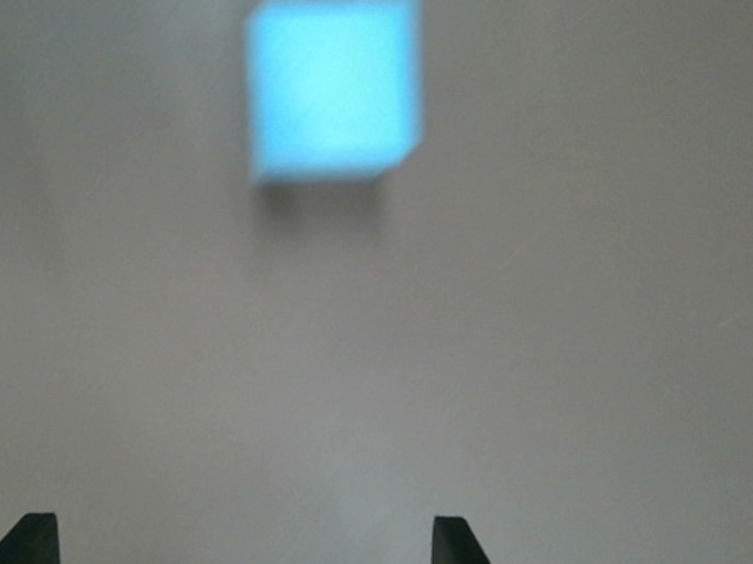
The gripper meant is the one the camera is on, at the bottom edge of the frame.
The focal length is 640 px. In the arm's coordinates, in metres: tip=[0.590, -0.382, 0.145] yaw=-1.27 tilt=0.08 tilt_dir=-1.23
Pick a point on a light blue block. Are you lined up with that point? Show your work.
Light blue block: at (333, 56)
Going straight down, the gripper lands at: (240, 413)
Error right in the picture ≈ 0.039 m
Error up in the picture ≈ 0.153 m
Picture right, in the arm's axes = (cos(yaw), sin(yaw)) = (cos(-1.27), sin(-1.27)) = (0.296, -0.955)
Picture up, in the arm's axes = (-sin(yaw), cos(yaw)) = (0.955, 0.296)
Move = error right · picture right + error up · picture up = 0.039 · (0.296, -0.955) + 0.153 · (0.955, 0.296) = (0.158, 0.008) m
Target = tip + move = (0.590, -0.382) + (0.158, 0.008) = (0.748, -0.374) m
Distance to move = √(0.158² + 0.008²) = 0.158 m
Lined up (within 0.02 m)? 0.158 ≥ 0.02, so no
